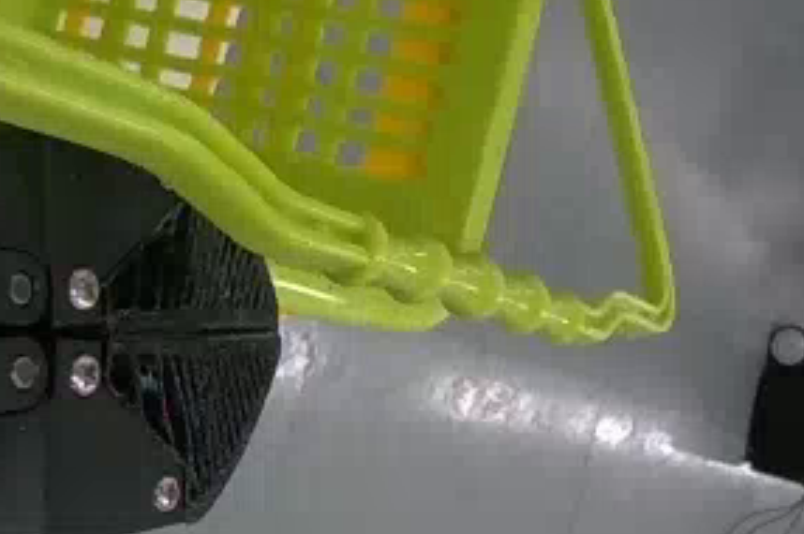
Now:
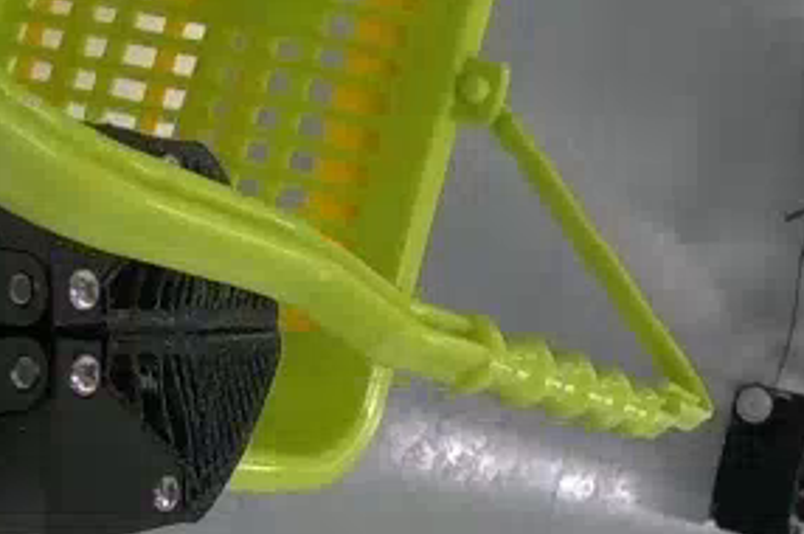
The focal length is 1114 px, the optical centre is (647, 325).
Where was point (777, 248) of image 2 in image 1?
out of view
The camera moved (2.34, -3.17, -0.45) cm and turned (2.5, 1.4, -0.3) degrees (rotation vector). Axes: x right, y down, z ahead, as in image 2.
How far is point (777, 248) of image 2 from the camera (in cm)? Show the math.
In image 1: out of view, so can't triangulate
Estimated depth ~ 452.6 cm
